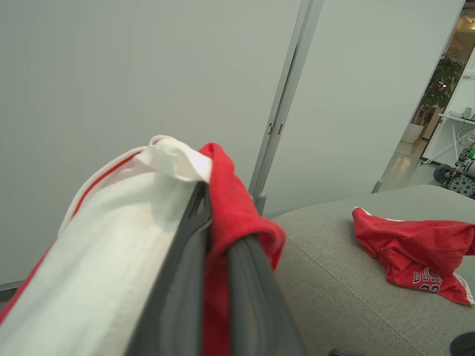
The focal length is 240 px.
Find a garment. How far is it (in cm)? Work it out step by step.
Position in the image: (419, 248)
Endpoints: (409, 287), (419, 221)
Apparent span = √((419 − 409)² + (287 − 221)²) = 67 px
True span ≈ 11.4 cm
Depth = focal length × true span ÷ apparent span = 240 × 11.4 ÷ 67 = 40.8 cm
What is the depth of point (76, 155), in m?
0.506
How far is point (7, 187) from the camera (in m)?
0.463
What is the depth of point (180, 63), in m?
0.535
